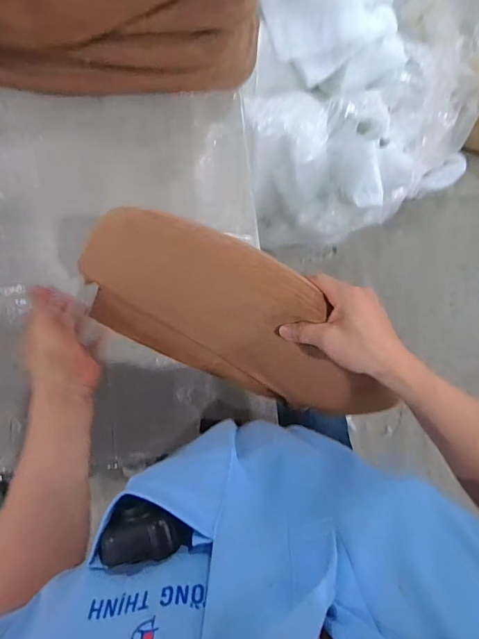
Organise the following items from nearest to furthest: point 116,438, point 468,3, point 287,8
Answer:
1. point 116,438
2. point 287,8
3. point 468,3

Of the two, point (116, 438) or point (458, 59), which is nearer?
point (116, 438)

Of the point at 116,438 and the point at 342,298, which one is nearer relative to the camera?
the point at 342,298

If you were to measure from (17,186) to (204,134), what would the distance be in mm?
330

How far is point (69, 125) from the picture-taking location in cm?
71.0

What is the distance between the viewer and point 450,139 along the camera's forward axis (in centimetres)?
136.5

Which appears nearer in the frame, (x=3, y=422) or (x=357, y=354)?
(x=357, y=354)

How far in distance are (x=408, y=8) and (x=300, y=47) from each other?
0.578 metres

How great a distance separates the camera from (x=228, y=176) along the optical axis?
0.732 meters

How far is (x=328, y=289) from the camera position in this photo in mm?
461

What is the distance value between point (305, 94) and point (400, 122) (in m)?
0.361

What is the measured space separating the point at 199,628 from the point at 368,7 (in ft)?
4.601

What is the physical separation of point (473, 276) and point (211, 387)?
1285 millimetres

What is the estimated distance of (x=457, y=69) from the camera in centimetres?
130.0

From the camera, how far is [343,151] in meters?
1.189

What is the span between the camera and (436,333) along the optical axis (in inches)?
57.99

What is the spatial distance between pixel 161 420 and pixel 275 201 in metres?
0.776

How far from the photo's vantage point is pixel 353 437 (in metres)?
1.427

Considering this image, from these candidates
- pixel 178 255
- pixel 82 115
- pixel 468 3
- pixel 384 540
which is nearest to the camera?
pixel 384 540

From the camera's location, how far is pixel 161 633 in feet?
0.700

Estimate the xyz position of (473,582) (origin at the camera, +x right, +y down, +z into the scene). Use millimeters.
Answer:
(129, 145, 227)

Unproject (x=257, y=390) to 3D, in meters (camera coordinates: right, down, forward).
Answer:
(0.030, 0.117, 0.681)

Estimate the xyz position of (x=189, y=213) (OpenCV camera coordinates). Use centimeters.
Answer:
(-8.6, -18.1, 70.7)
